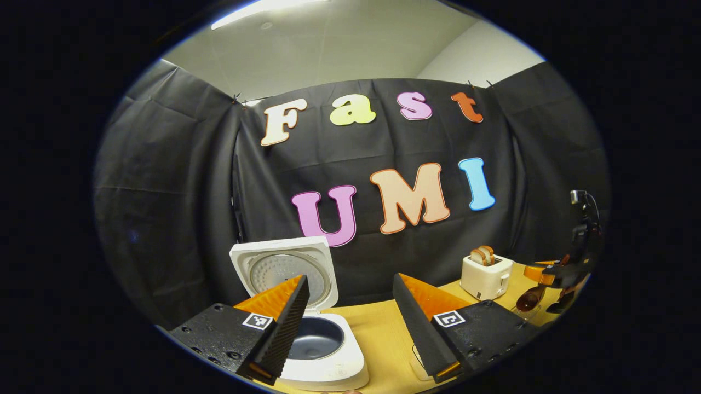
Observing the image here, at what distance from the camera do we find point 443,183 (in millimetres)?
693

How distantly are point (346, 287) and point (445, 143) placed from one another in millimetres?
875

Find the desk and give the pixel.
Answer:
[384, 334]

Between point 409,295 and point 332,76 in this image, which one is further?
point 332,76

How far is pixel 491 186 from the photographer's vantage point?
2.277 feet

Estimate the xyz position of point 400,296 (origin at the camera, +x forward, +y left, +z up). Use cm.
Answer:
(11.7, -4.1, -9.0)

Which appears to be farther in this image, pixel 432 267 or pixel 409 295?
pixel 432 267

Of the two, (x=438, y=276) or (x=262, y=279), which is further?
(x=438, y=276)

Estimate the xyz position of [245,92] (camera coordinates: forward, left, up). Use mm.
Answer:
(884, 769, 885)

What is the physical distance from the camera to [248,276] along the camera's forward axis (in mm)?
317

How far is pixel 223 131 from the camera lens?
26.43 inches

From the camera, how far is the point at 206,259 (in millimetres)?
476

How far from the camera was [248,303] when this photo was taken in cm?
8.4

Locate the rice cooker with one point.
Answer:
[323,350]

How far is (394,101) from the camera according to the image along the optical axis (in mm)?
739

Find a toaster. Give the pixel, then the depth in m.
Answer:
(486, 274), 0.365 m

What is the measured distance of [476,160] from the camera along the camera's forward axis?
699mm

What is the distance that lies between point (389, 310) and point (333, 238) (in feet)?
1.361

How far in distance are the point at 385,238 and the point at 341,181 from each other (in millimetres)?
328

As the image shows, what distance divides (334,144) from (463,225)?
735 mm
